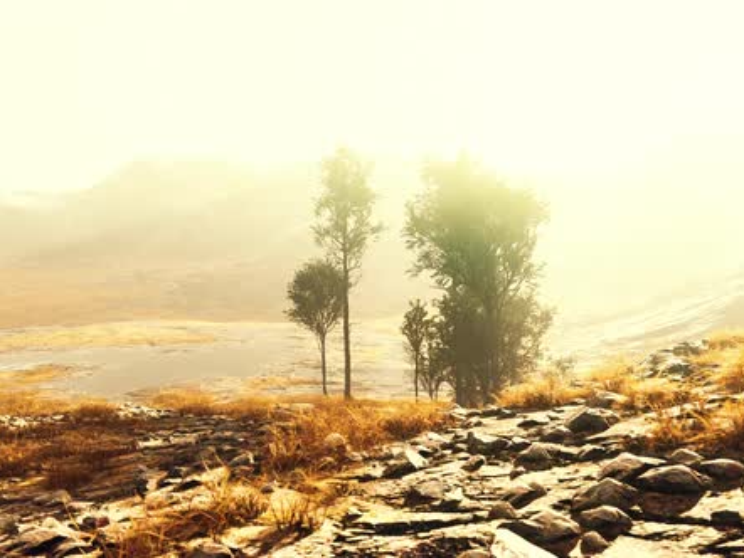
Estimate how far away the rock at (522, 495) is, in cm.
466.8
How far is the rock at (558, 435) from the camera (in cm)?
676.8
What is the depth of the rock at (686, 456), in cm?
477.0
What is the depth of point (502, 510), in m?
4.277
